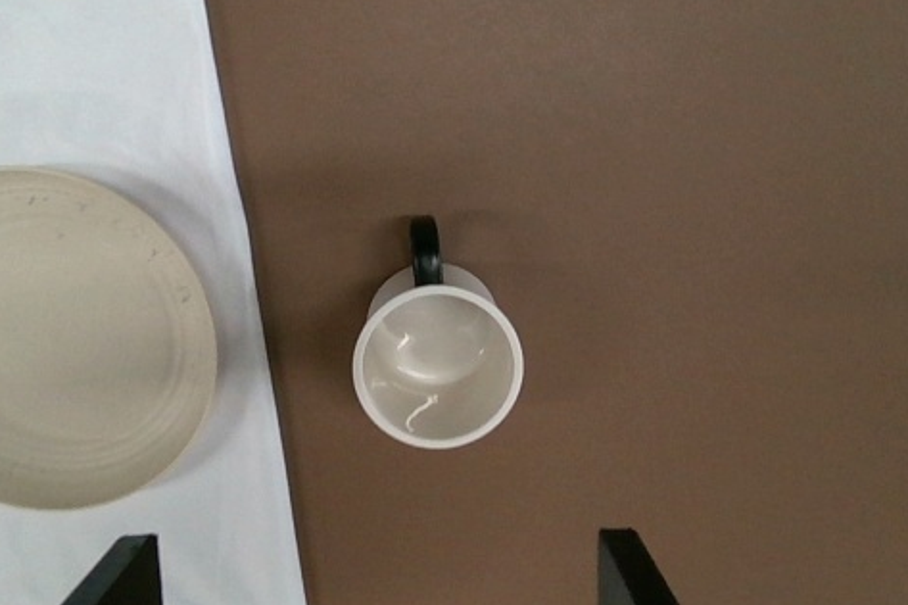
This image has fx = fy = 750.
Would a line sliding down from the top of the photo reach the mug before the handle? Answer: No
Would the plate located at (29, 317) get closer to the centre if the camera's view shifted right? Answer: No
